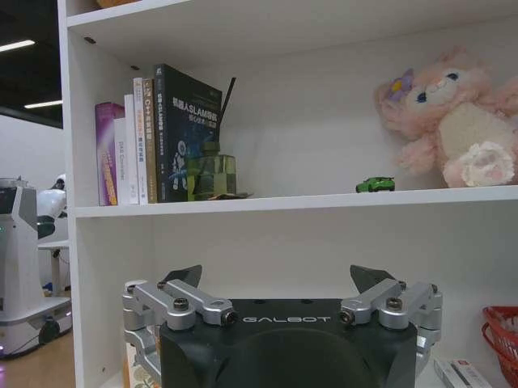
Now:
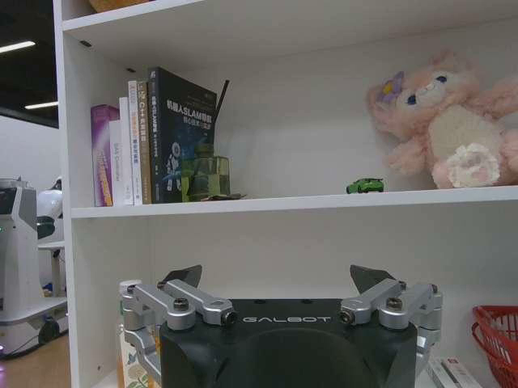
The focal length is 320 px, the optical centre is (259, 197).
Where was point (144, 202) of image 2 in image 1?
[150, 201]
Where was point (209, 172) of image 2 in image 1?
[214, 171]
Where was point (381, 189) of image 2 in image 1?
[392, 188]
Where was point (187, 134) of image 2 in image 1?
[192, 132]
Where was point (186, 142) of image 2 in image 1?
[192, 141]
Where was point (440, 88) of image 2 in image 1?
[451, 86]
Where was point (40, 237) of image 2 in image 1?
[40, 237]
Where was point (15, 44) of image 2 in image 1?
[16, 43]
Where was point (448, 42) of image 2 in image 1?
[458, 39]
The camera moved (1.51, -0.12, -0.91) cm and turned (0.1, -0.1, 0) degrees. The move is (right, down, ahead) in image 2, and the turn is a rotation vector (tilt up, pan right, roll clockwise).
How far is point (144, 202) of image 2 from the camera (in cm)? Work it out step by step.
Match in image 1: (150, 201)
Lens distortion: small
Without the rotation = (150, 201) rotated by (-0.1, 0.1, 0) degrees = (151, 202)
Parallax in x = 151 - 144 = 7 px, too small to triangulate
Estimated depth: about 60.6 cm
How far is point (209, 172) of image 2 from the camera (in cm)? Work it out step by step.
Match in image 1: (214, 171)
Lens distortion: small
Without the rotation = (214, 171) rotated by (-0.1, 0.1, 0) degrees = (215, 172)
Parallax in x = 215 - 209 = 6 px, too small to triangulate
Estimated depth: about 63.6 cm
